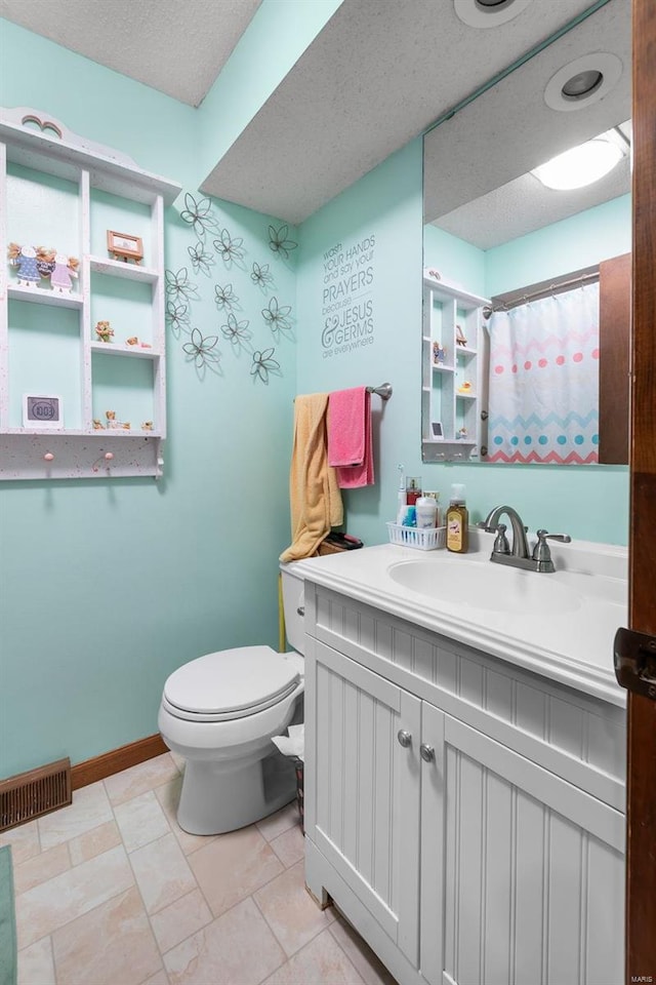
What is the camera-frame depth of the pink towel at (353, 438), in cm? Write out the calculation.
Opposite edges: (348, 388), (351, 489)
True size across the view ≈ 36.5 cm
Apparent size = √((351 - 348)² + (489 - 388)²) = 101 px
Focal length ≈ 440 px
Depth = focal length · true size / apparent size = 440 · 36.5 / 101 = 159.0 cm
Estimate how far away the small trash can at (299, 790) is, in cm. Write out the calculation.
Opposite edges: (299, 757), (302, 833)
True size across the view ≈ 24.7 cm
Apparent size = √((302 - 299)² + (833 - 757)²) = 76 px
Depth = focal length · true size / apparent size = 440 · 24.7 / 76 = 143.0 cm
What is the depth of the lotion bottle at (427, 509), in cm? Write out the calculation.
Opposite edges: (424, 493), (424, 529)
True size across the view ≈ 10.6 cm
Apparent size = 529 - 493 = 36 px
Depth = focal length · true size / apparent size = 440 · 10.6 / 36 = 129.6 cm
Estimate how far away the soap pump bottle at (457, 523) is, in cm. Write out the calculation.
Opposite edges: (457, 484), (457, 553)
True size across the view ≈ 19.8 cm
Apparent size = 553 - 484 = 69 px
Depth = focal length · true size / apparent size = 440 · 19.8 / 69 = 126.3 cm
